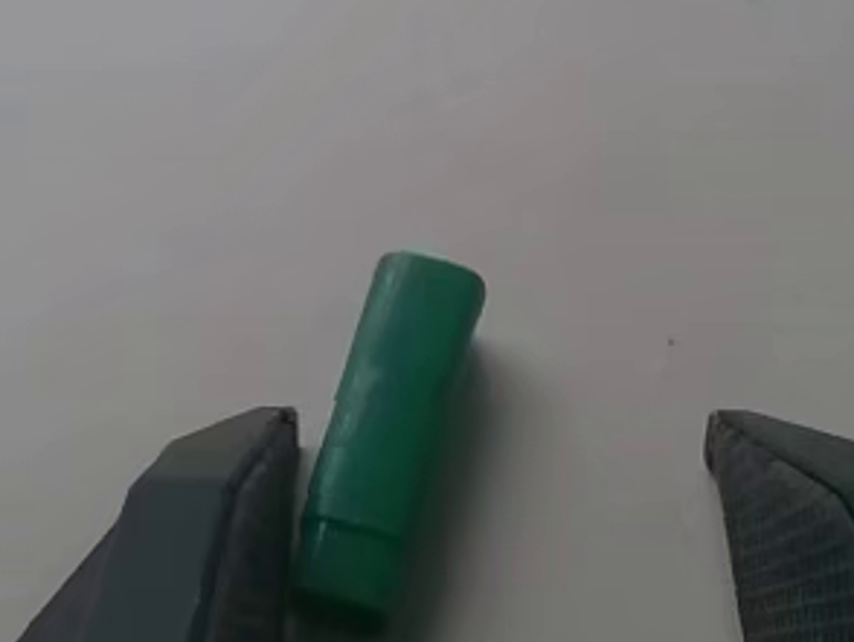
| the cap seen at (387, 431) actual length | 33 mm |
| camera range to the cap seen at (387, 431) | 98 mm |
